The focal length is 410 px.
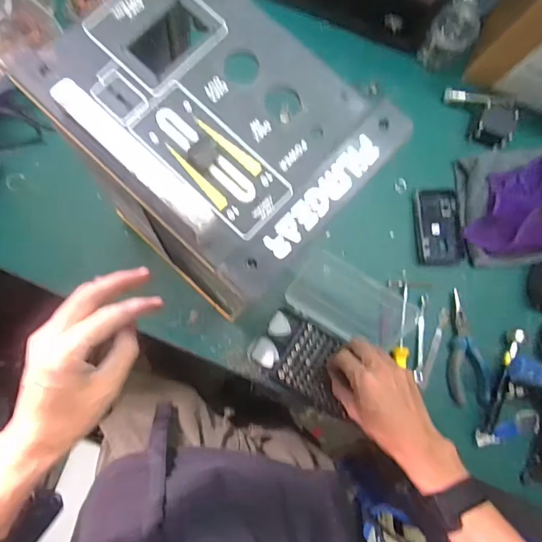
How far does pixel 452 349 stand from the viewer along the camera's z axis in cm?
63.0

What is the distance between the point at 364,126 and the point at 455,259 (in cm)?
43.2

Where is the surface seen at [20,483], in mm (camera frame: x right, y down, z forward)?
(-188, 159, 287)

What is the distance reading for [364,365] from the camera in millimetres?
507

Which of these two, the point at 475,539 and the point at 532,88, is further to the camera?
the point at 532,88

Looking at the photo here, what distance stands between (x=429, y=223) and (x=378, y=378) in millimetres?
273

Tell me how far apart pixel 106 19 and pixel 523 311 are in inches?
25.64

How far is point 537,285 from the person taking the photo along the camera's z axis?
24.58 inches

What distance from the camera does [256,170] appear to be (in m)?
0.273

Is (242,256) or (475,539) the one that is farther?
(475,539)

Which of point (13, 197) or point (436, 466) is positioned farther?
point (13, 197)

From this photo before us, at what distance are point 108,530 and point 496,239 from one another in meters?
0.626

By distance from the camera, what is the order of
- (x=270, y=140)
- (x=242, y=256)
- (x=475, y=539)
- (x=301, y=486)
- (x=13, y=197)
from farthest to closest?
1. (x=13, y=197)
2. (x=301, y=486)
3. (x=475, y=539)
4. (x=270, y=140)
5. (x=242, y=256)

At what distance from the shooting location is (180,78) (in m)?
0.274

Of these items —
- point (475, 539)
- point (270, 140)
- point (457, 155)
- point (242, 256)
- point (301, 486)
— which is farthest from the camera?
point (457, 155)

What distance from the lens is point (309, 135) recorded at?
28.0 cm

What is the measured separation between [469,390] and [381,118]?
503mm

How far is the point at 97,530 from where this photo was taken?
1.337 ft

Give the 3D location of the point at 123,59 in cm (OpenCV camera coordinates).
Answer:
(-10.1, -14.4, 27.0)

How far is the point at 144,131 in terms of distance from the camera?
0.869 ft

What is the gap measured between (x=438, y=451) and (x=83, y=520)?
393 mm

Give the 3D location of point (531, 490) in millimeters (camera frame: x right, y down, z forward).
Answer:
(360, 308, 620)

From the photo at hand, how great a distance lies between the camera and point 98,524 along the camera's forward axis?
1.358 ft
